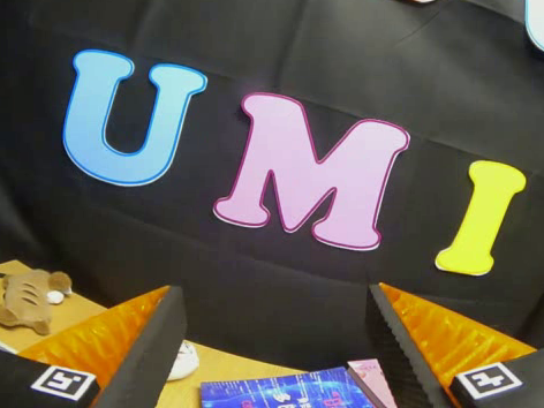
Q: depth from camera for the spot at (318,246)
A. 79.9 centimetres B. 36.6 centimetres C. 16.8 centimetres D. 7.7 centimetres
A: A. 79.9 centimetres
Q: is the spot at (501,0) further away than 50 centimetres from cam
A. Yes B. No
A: A. Yes
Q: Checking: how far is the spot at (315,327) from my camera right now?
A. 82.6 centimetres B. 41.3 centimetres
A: A. 82.6 centimetres
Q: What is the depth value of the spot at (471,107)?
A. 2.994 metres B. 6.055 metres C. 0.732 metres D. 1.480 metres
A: C. 0.732 metres
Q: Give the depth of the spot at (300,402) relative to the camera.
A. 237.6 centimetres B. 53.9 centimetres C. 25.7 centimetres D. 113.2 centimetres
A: B. 53.9 centimetres
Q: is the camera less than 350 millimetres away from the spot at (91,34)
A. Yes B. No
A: B. No
